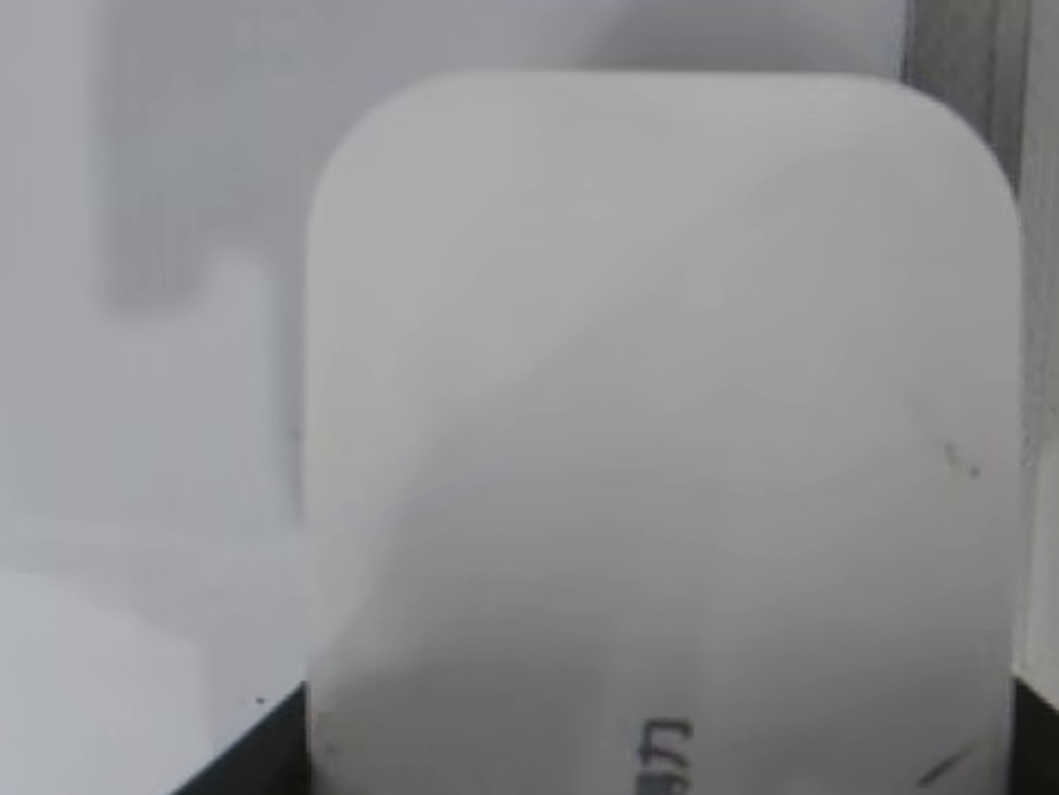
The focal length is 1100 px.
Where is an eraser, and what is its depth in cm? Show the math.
Location: (659, 449)
Opposite edges: (310, 574), (1017, 574)
Apparent span = 1017 - 310 = 707 px
Actual span ~ 6.1 cm
Depth = focal length * actual span / apparent span = 1100 * 6.1 / 707 = 9.5 cm
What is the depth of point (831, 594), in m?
0.095
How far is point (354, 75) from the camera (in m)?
0.125
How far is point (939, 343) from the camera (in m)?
0.094
